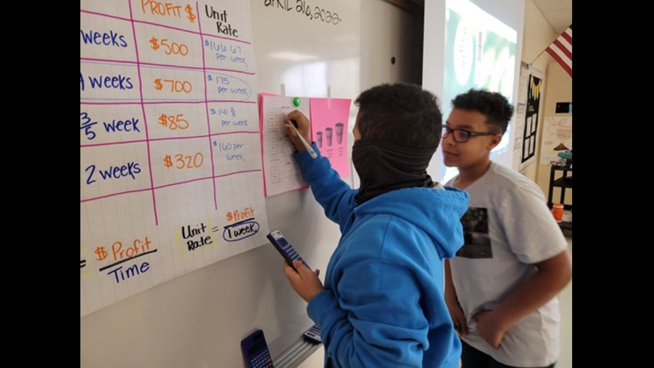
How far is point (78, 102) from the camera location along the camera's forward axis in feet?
0.97

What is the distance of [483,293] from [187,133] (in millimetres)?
901

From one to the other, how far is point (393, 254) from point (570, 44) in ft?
1.11

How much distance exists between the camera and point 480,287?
0.98 m

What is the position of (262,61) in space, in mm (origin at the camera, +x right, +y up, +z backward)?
(-143, 271, -739)

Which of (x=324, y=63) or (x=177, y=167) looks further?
(x=324, y=63)

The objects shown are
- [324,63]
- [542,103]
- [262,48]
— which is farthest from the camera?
[542,103]

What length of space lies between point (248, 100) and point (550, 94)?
87cm

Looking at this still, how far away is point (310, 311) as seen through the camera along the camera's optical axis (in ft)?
2.06

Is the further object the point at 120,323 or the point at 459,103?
the point at 459,103

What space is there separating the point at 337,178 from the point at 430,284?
43 centimetres

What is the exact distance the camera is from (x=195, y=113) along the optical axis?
614 millimetres

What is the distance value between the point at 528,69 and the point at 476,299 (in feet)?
3.61

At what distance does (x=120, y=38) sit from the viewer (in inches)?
19.7

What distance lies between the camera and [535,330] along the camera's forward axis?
0.92 meters

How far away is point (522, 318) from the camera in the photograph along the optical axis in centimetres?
90

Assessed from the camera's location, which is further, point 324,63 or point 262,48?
point 324,63

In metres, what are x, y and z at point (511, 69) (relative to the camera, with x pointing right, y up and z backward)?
(1.00, 0.62, -1.81)

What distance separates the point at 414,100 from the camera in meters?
0.63

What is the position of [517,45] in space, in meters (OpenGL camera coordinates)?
(1.03, 0.75, -1.82)

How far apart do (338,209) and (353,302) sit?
361mm

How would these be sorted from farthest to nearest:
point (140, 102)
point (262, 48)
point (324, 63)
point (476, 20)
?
1. point (476, 20)
2. point (324, 63)
3. point (262, 48)
4. point (140, 102)

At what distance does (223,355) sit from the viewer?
0.72 metres
